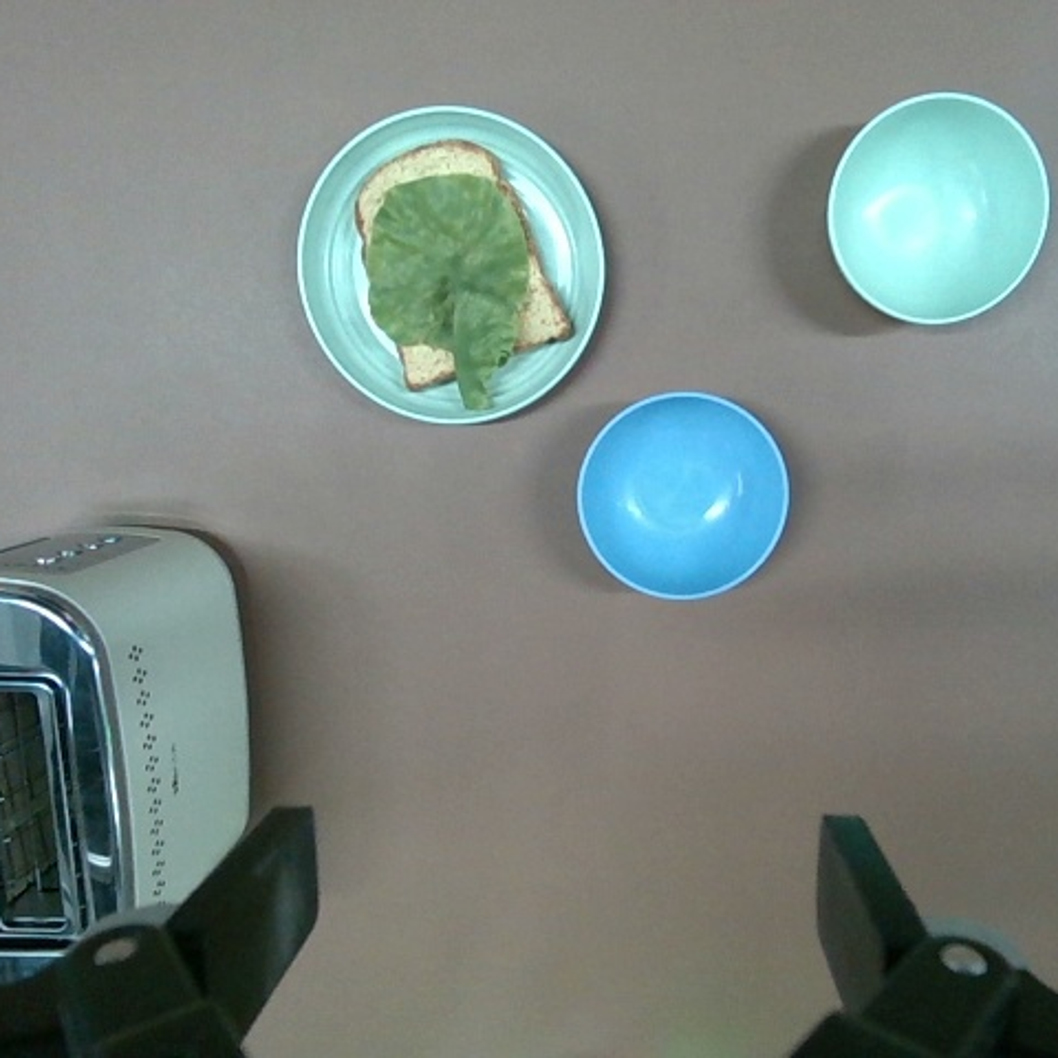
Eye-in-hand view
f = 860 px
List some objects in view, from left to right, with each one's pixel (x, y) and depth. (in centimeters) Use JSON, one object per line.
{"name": "mint green plate", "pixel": [331, 281], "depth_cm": 56.6}
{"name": "green lettuce leaf", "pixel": [446, 258], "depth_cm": 54.6}
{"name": "bread slice", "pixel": [543, 318], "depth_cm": 55.9}
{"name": "blue bowl", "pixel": [682, 494], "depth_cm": 59.3}
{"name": "mint green bowl", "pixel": [940, 203], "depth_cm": 56.0}

